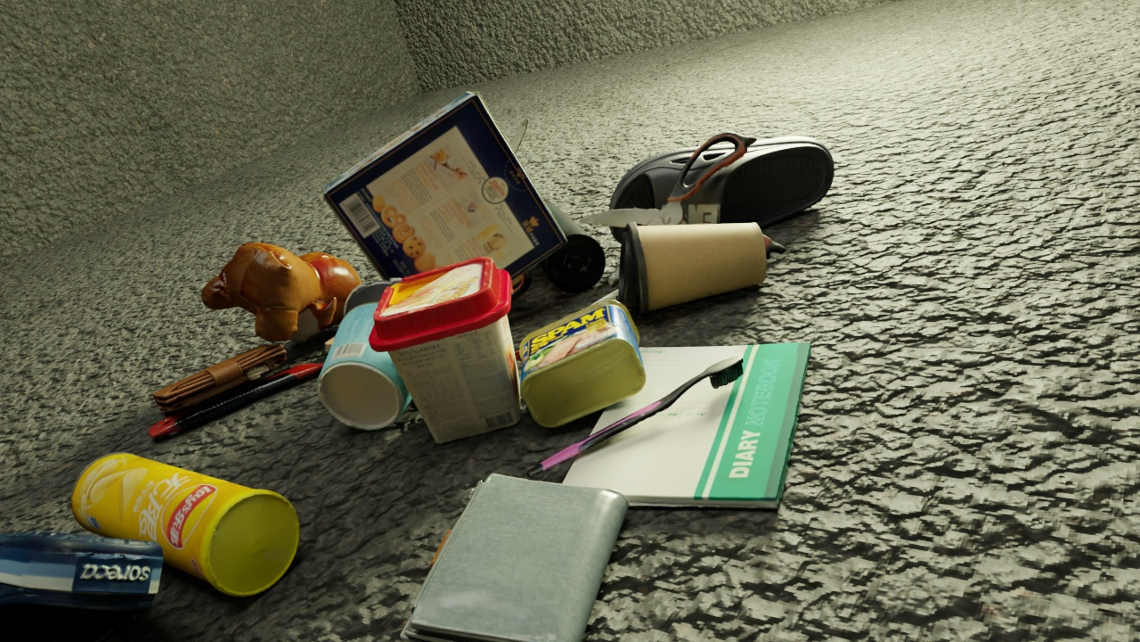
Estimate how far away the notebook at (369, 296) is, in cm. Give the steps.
Edges: (325, 343), (531, 283)
True span across the view ≈ 25.0 cm
Apparent span = √((531 - 325)² + (343 - 283)²) = 215 px
Focal length ≈ 820 px
Depth = focal length × true span / apparent span = 820 × 25.0 / 215 = 95.3 cm
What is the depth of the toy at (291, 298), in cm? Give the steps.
Edges: (206, 284), (361, 284)
True span across the view ≈ 18.3 cm
Apparent span = 361 - 206 = 155 px
Depth = focal length × true span / apparent span = 820 × 18.3 / 155 = 96.8 cm
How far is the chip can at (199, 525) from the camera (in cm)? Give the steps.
Edges: (71, 495), (296, 554)
True span across the view ≈ 17.5 cm
Apparent span = √((296 - 71)² + (554 - 495)²) = 233 px
Depth = focal length × true span / apparent span = 820 × 17.5 / 233 = 61.6 cm
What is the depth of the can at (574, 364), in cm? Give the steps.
Edges: (519, 394), (639, 340)
True span across the view ≈ 10.7 cm
Apparent span = √((639 - 519)² + (394 - 340)²) = 132 px
Depth = focal length × true span / apparent span = 820 × 10.7 / 132 = 66.5 cm
